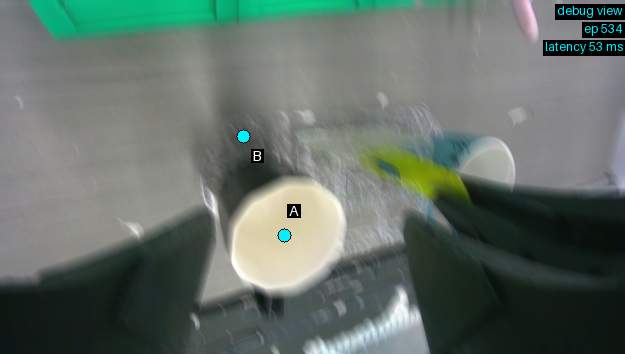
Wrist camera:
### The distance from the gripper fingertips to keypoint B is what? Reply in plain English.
Around 17.3 cm to keypoint B.

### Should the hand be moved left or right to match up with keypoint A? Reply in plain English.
Should be left.

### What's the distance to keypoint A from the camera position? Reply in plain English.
Depth: 22.3 cm.

